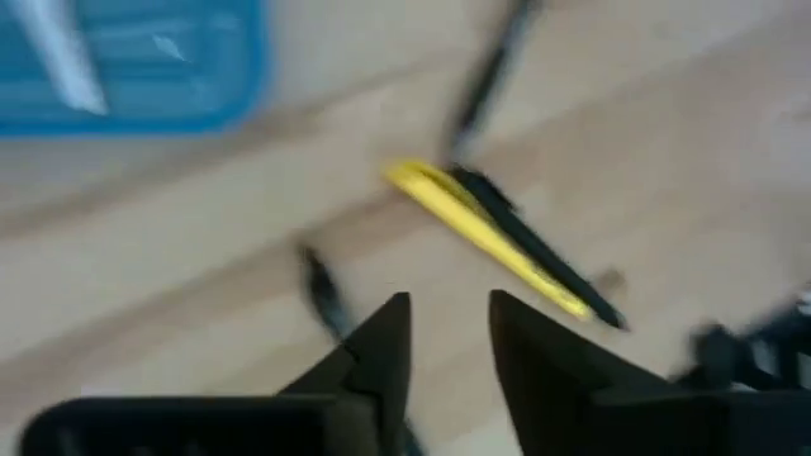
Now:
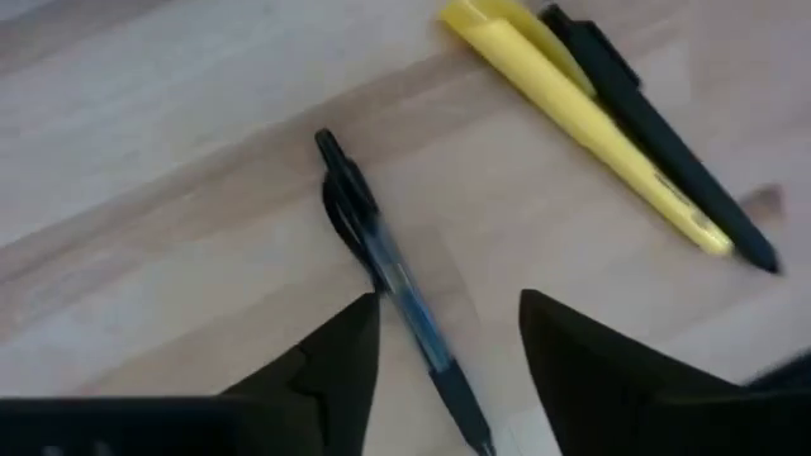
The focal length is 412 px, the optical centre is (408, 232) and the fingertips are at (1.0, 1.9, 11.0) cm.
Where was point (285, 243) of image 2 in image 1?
[272, 321]
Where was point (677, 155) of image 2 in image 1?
[545, 252]
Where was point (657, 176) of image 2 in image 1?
[533, 267]
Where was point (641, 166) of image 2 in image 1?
[522, 261]
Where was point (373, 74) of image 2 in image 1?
[336, 206]
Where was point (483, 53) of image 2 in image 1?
[411, 195]
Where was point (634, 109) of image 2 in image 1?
[514, 226]
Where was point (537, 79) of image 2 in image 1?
[447, 211]
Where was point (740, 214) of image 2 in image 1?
[590, 289]
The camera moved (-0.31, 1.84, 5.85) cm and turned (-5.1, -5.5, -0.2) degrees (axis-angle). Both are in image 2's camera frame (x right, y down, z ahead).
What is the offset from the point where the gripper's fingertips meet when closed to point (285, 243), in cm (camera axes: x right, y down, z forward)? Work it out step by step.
In image 1: (272, 321)
Lens distortion: small
Without the rotation = (272, 321) rotated by (5.1, 5.5, 0.2) degrees = (316, 281)
Disparity in y = 281 - 243 = 38 px
Pixels from centre = 281 - 232 = 49 px
Depth = (focal length × move down - pixels from centre × move ahead) / disparity = (412 × 1.84 - 49 × 5.85) / 38 = (758.08 - 286.65) / 38 = 471.43 / 38 = 12.4 cm
Right of the camera = (x - centre x) × depth / focal length = (285 - 408) × 12.4 / 412 = -3.7 cm
Down from the camera = (y - centre y) × depth / focal length = (243 - 232) × 12.4 / 412 = 0.3 cm
Offset = (right, down, depth) - fingertips = (-3.7, 0.3, 12.4) - (1.0, 1.9, 11.0) = (-4.7, -1.6, 1.4) cm
Between the fingers? no
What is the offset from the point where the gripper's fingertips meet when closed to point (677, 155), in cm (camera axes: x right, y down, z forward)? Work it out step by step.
In image 1: (545, 252)
Lens distortion: small
Without the rotation = (545, 252) rotated by (5.1, 5.5, 0.2) degrees = (590, 216)
Disparity in x = 590 - 677 = -87 px
Pixels from centre = 590 - 408 = 182 px
Depth = (focal length × move right - pixels from centre × move ahead) / disparity = (412 × (-0.31) - 182 × 5.85) / (-87) = (-127.72 - 1064.7) / (-87) = -1192.42 / (-87) = 13.7 cm
Right of the camera ≈ 9.1 cm
Down from the camera ≈ -2.6 cm
Offset = (right, down, depth) - fingertips = (9.1, -2.6, 13.7) - (1.0, 1.9, 11.0) = (8.1, -4.5, 2.7) cm
Between the fingers? no
